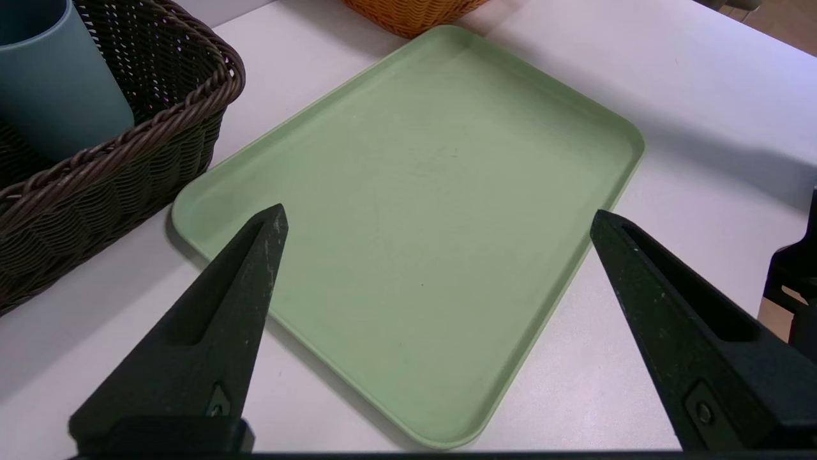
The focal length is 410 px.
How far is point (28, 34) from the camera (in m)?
0.263
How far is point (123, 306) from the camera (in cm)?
26.8
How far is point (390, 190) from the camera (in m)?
0.348
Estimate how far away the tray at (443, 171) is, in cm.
33.4
